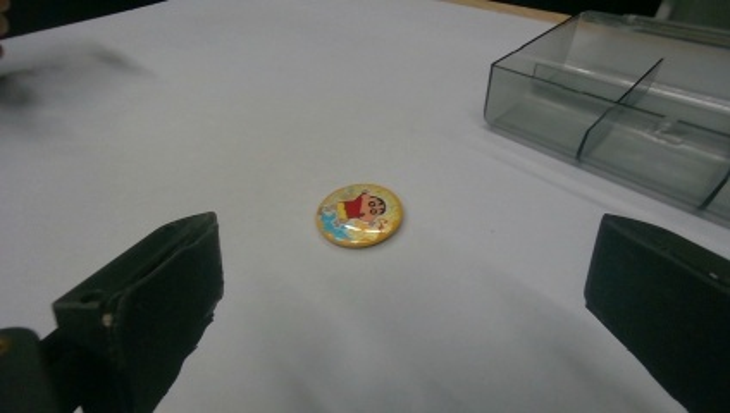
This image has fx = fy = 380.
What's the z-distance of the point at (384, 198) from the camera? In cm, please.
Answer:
The depth is 19.6 cm.
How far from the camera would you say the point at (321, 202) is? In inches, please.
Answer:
Close to 7.9 in.
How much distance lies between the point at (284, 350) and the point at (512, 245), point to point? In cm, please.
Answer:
It's about 11.2 cm.
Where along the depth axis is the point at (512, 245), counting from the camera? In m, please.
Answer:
Its depth is about 0.177 m.
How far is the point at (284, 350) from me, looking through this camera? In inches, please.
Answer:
The depth is 5.7 in.
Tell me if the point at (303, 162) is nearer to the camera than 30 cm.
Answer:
Yes.
